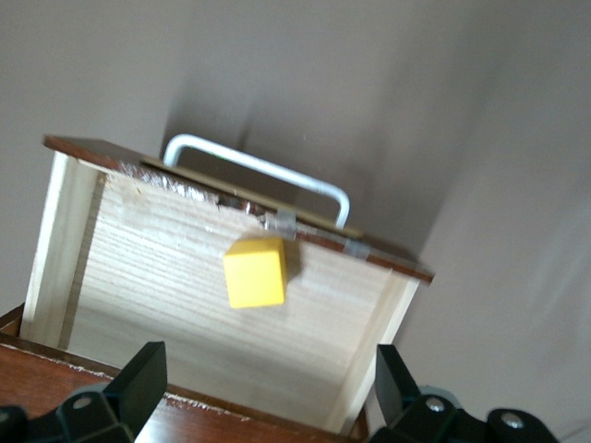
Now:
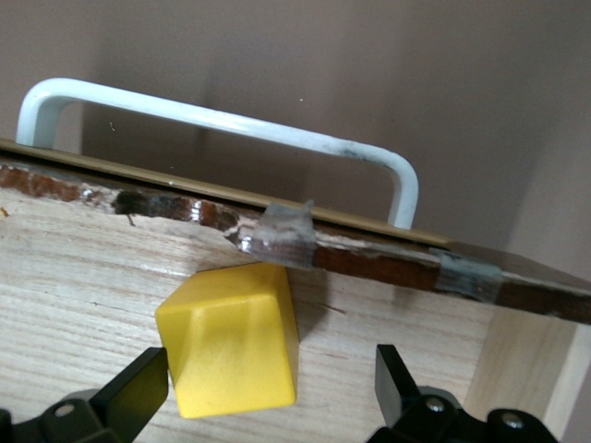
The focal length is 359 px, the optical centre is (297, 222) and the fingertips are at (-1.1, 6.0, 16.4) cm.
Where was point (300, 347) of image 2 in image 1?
[288, 283]
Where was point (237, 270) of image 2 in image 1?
[261, 239]
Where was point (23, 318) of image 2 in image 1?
[139, 247]
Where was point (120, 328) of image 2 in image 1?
[190, 259]
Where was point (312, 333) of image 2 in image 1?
[295, 276]
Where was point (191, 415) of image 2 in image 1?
[235, 306]
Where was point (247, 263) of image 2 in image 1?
[266, 236]
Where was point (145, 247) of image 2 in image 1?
[209, 218]
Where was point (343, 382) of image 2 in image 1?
[306, 303]
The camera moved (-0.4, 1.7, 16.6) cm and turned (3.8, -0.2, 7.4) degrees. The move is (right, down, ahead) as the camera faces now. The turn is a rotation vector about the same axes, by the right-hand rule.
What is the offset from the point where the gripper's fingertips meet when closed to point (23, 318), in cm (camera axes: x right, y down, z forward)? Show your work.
In image 1: (139, 247)
Lens distortion: small
With the camera's turn undone = (139, 247) rotated by (-3.8, 0.2, -7.4) degrees = (145, 291)
Shift in x = 145 - 23 = 122 px
Pixels from centre = 145 - 297 = -152 px
Depth = (focal length · move right - pixels from centre · move ahead) / shift = (359 · (-0.4) - (-152) · 16.6) / 122 = (-143.6 - (-2523.2)) / 122 = 2379.6 / 122 = 19.5 cm
Right of the camera ≈ -15.1 cm
Down from the camera ≈ 5.3 cm
Offset = (right, down, depth) - fingertips = (-15.1, 5.3, 19.5) - (-1.1, 6.0, 16.4) = (-14.0, -0.7, 3.1) cm
Would closing now pinch that exact spot? no
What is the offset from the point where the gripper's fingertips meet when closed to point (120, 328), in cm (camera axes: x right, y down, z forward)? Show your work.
In image 1: (190, 259)
Lens distortion: small
With the camera's turn undone = (190, 259) rotated by (-3.8, 0.2, -7.4) degrees = (198, 297)
Shift in x = 198 - 120 = 78 px
Pixels from centre = 198 - 297 = -99 px
Depth = (focal length · move right - pixels from centre · move ahead) / shift = (359 · (-0.4) - (-99) · 16.6) / 78 = (-143.6 - (-1643.4)) / 78 = 1499.8 / 78 = 19.2 cm
Right of the camera = (x - centre x) · depth / focal length = (120 - 297) · 19.2 / 359 = -9.5 cm
Down from the camera = (y - centre y) · depth / focal length = (328 - 222) · 19.2 / 359 = 5.7 cm
Offset = (right, down, depth) - fingertips = (-9.5, 5.7, 19.2) - (-1.1, 6.0, 16.4) = (-8.4, -0.3, 2.8) cm
Would closing now pinch that exact spot? no
